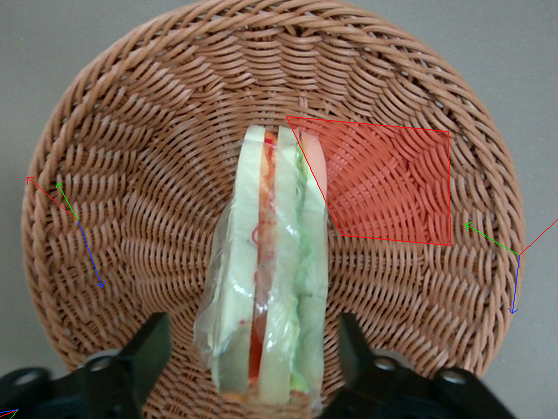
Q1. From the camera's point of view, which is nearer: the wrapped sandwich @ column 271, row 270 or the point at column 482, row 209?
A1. The wrapped sandwich @ column 271, row 270 sits closer.

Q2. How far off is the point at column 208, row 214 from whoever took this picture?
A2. The camera is 9 in from the point at column 208, row 214.

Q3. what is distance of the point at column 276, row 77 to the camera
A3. It's 8 in away.

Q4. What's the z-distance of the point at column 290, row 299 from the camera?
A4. It's roughly 6 in from the lens.

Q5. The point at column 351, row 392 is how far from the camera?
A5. I'd estimate 3 in.

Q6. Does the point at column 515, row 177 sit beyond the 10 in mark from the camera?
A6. No.

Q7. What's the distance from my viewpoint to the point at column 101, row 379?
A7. The camera is 4 in from the point at column 101, row 379.

